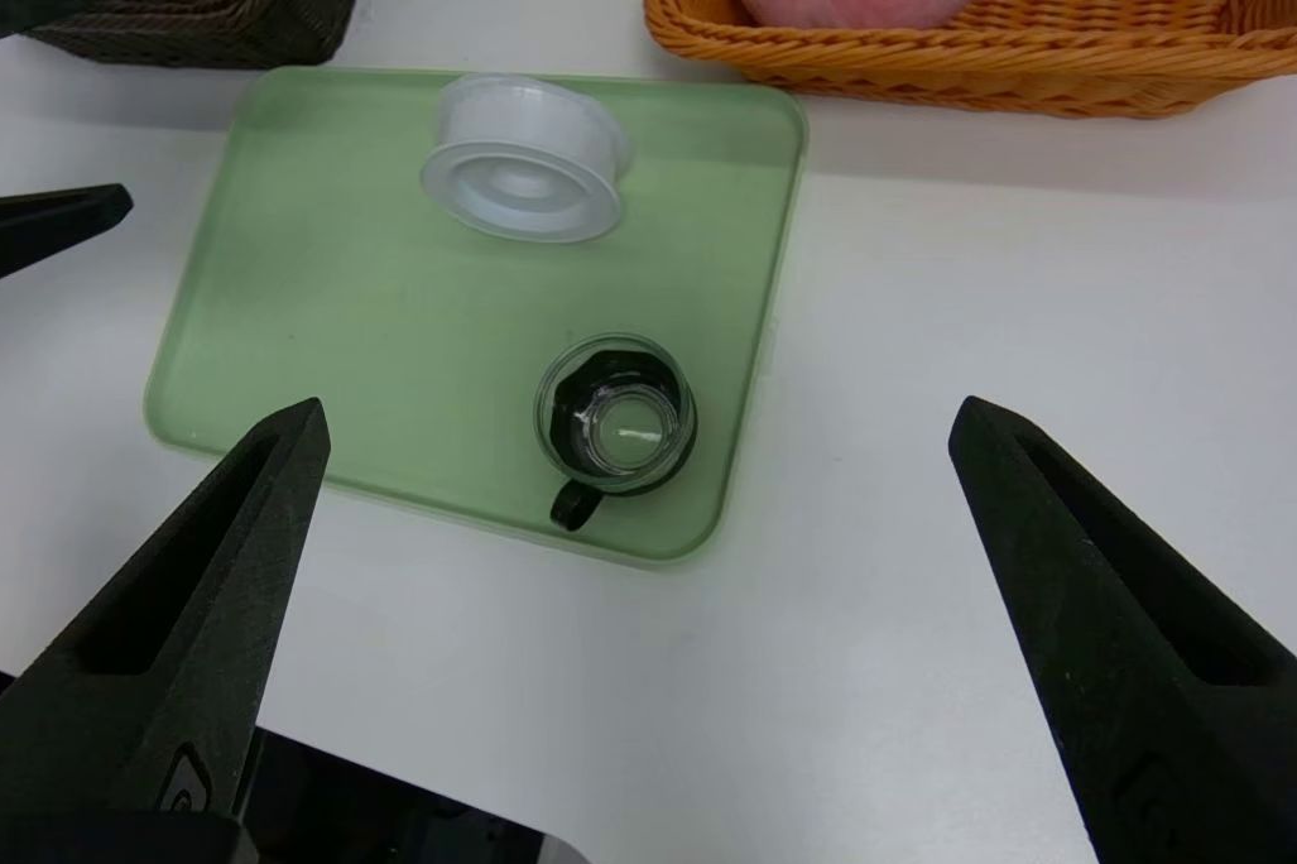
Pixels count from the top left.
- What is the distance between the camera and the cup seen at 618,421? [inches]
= 17
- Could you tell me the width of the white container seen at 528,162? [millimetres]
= 88
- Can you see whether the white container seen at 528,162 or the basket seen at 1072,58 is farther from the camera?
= white container
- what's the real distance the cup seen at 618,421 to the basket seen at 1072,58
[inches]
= 10
